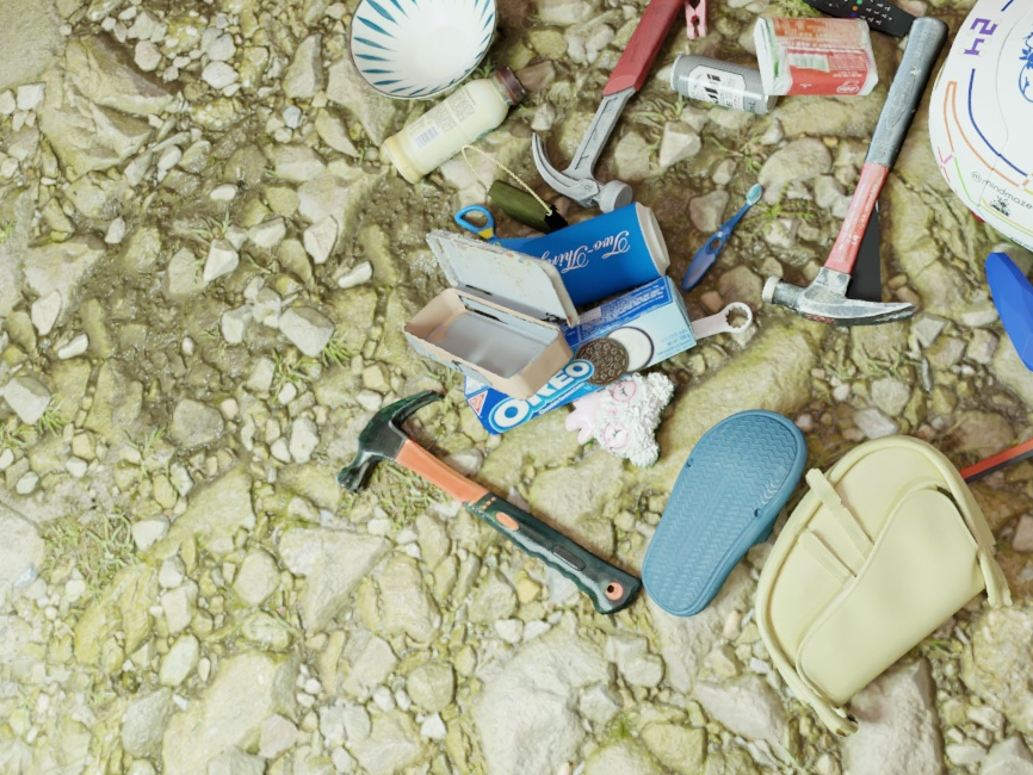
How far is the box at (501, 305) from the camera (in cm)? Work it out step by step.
Opposite edges: (419, 311), (571, 358)
Physical size: about 15.3 cm
Apparent size = sqrt((571 - 419)^2 + (358 - 311)^2) = 159 px
Focal length: about 1090 px
Depth = focal length * physical size / apparent size = 1090 * 15.3 / 159 = 104.9 cm
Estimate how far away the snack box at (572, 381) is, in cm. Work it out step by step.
Opposite edges: (468, 404), (684, 307)
Physical size: about 23.0 cm
Apparent size = sqrt((684 - 468)^2 + (404 - 307)^2) = 237 px
Depth = focal length * physical size / apparent size = 1090 * 23.0 / 237 = 105.8 cm
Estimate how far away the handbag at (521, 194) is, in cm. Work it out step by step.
Opposite edges: (461, 150), (556, 230)
Physical size: about 12.3 cm
Apparent size = sqrt((556 - 461)^2 + (230 - 150)^2) = 124 px
Depth = focal length * physical size / apparent size = 1090 * 12.3 / 124 = 108.1 cm
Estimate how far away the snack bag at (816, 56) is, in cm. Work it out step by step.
Opposite edges: (757, 56), (874, 56)
Physical size: about 11.6 cm
Apparent size = 874 - 757 = 117 px
Depth = focal length * physical size / apparent size = 1090 * 11.6 / 117 = 108.1 cm
